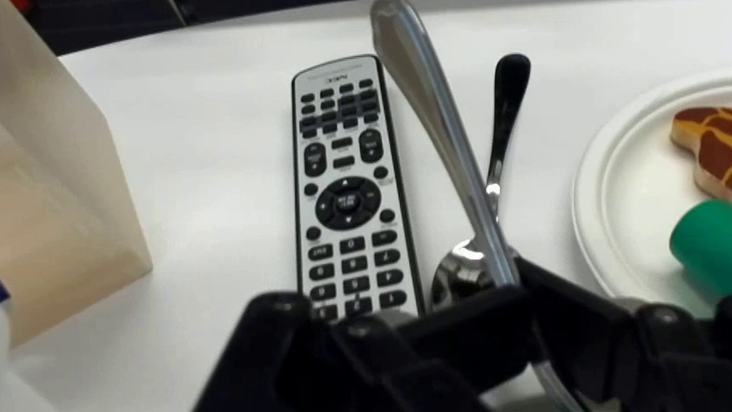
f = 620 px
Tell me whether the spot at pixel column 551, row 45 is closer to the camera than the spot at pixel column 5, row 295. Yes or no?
no
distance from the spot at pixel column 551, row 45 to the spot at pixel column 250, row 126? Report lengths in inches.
6.7 inches
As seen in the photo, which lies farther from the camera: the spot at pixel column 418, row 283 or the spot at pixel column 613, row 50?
the spot at pixel column 613, row 50
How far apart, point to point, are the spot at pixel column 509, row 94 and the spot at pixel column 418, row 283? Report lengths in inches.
5.0 inches
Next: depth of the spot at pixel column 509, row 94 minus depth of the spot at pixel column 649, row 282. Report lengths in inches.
3.3 inches
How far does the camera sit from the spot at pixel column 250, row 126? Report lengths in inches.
13.7 inches
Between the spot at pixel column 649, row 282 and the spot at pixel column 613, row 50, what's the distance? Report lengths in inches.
5.6 inches
